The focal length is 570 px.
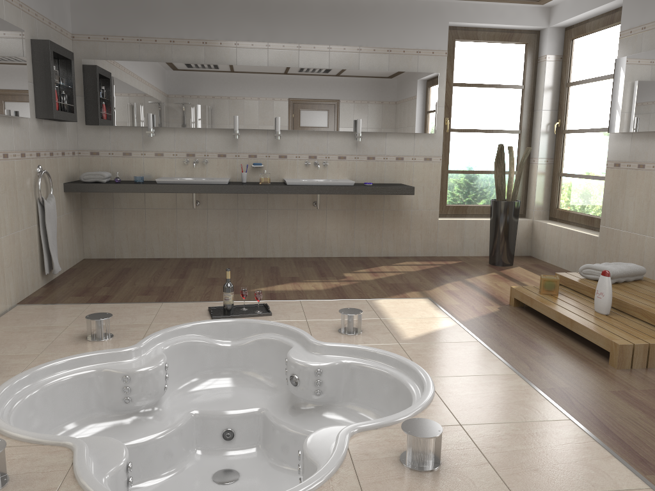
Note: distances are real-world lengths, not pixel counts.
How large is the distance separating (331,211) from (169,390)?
2941mm

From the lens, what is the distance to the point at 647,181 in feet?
14.5

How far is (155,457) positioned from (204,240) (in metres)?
3.01

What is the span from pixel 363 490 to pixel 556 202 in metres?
4.93

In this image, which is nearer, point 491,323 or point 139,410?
point 139,410

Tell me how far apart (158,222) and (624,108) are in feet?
14.2

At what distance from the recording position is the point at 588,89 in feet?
18.0

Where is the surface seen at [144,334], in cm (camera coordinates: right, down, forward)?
(-111, 54, 343)

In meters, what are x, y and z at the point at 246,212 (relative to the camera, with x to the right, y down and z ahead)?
(-0.82, -0.34, 5.78)

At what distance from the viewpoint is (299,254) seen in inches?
233

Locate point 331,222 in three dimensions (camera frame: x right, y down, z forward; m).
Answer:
(0.04, -0.24, 5.91)

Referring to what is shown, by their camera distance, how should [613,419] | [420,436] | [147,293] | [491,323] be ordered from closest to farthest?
[420,436] → [613,419] → [491,323] → [147,293]

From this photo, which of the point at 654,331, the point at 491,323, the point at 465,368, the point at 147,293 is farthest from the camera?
the point at 147,293

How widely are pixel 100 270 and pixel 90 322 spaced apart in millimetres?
1948

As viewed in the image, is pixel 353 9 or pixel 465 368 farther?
pixel 353 9

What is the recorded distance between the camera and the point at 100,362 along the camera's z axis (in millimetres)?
3061

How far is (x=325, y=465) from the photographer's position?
6.60 ft

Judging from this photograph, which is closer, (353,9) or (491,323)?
(491,323)

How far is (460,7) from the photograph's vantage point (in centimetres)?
572

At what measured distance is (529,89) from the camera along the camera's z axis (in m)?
6.12

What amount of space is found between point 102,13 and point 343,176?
9.02 feet

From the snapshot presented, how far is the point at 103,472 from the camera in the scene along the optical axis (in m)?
2.06

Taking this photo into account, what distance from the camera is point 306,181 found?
17.7 feet
